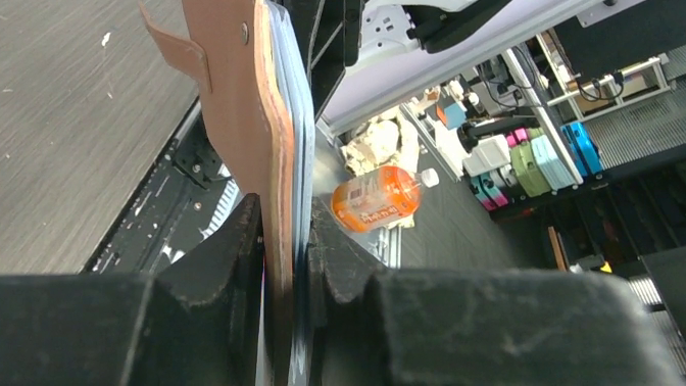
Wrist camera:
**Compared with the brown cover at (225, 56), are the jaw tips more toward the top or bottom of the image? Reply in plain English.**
The jaw tips are nearer the bottom of the image than the brown cover at (225, 56).

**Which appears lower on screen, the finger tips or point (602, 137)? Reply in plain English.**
The finger tips are lower in the photo.

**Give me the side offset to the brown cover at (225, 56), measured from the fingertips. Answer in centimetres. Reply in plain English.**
The off-center distance of the brown cover at (225, 56) from the gripper centerline is 1.8 cm to the left.

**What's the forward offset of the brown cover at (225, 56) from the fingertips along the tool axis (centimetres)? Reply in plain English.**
Counting only the direction the gripper points, the brown cover at (225, 56) is ahead of the jaw tips by 3.2 cm.

